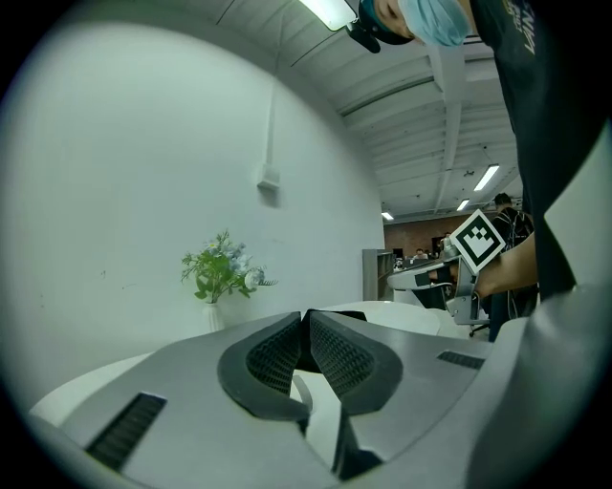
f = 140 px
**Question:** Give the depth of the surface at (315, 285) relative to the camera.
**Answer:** Roughly 772 mm.

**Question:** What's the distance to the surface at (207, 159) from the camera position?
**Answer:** Depth: 403 mm.

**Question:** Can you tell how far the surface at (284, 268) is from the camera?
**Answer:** About 626 mm from the camera.

